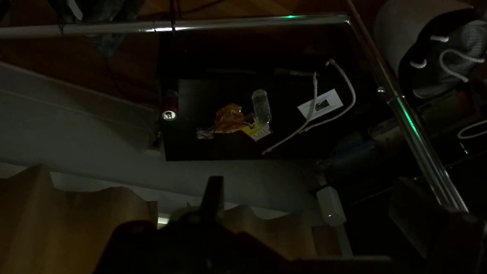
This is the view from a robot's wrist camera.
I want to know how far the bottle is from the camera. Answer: approx. 4.1 ft
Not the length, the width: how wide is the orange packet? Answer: approx. 0.4 ft
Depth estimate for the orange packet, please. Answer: approx. 4.2 ft
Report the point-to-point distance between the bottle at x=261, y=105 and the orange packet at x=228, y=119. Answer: approx. 0.5 ft
